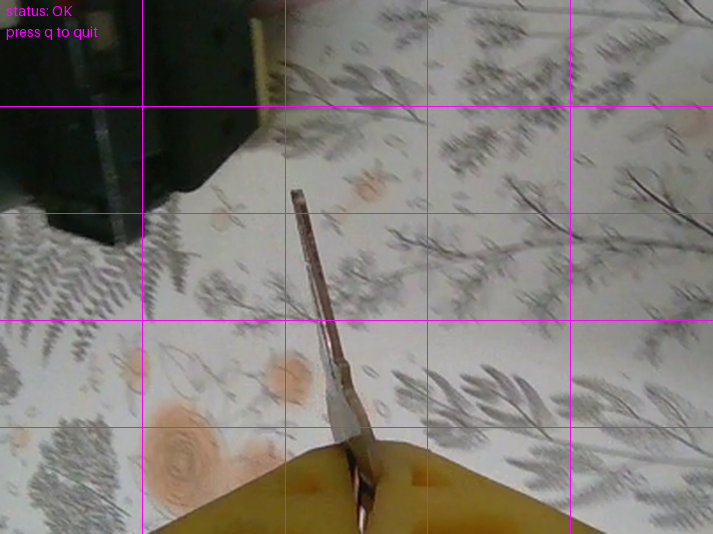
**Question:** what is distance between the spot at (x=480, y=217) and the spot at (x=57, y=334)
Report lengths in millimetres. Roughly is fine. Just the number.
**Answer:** 197

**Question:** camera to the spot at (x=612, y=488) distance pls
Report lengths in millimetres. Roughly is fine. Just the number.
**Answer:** 182

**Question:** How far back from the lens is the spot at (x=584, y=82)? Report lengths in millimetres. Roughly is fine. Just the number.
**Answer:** 193

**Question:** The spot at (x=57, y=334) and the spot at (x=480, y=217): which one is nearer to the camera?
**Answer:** spot at (x=480, y=217)

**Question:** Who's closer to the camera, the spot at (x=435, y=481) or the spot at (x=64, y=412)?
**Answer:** spot at (x=435, y=481)

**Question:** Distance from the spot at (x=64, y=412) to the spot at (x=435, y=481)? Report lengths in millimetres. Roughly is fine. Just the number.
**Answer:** 254

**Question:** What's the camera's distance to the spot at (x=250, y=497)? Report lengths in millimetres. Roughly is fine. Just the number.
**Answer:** 78

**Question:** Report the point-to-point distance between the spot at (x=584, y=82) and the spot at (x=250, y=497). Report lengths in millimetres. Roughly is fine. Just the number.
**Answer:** 159

